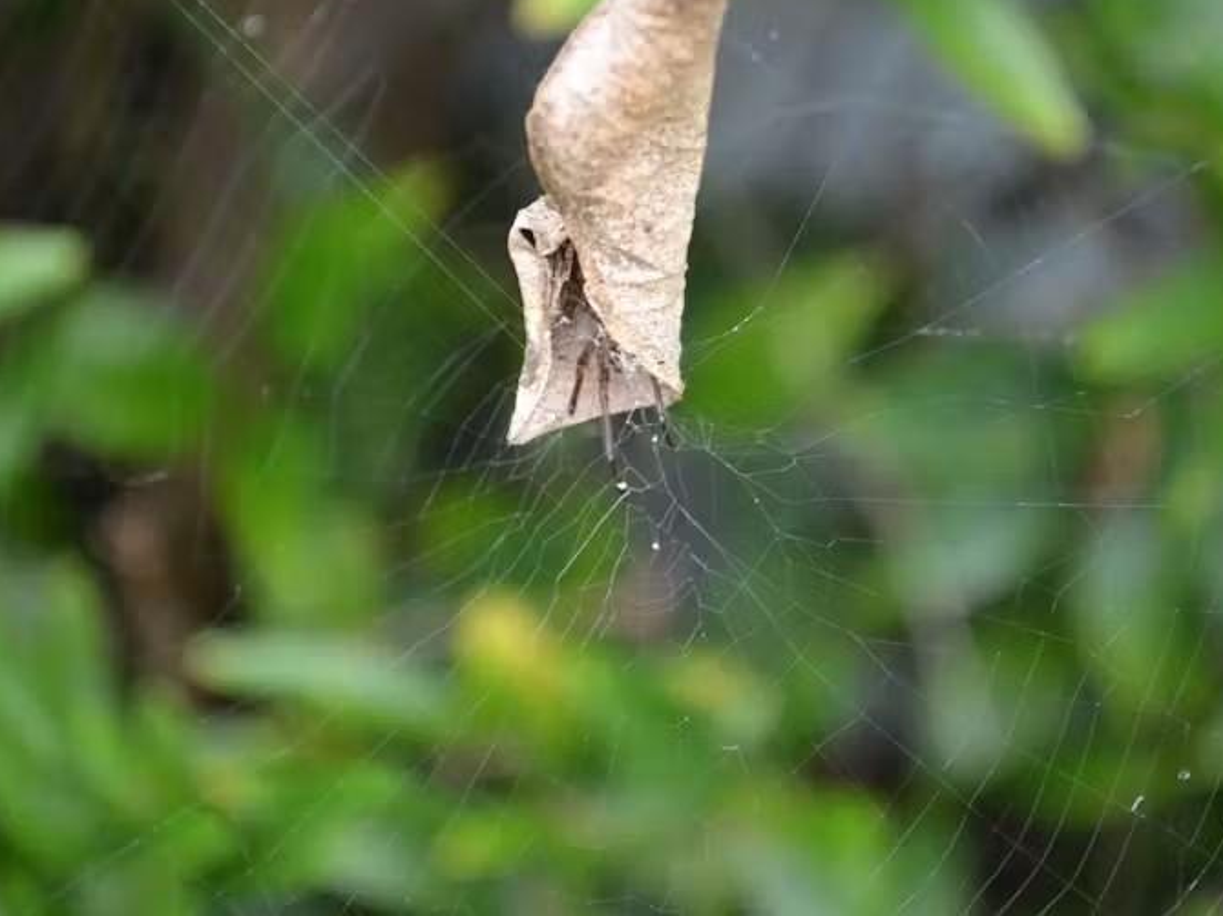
The spider lies at roughly 32.8 centimeters from the camera.
The yellow-green leaf seen at [984, 39] lies at roughly 47.1 centimeters from the camera.
The green leaf seen at [1205, 57] lies at roughly 50.5 centimeters from the camera.
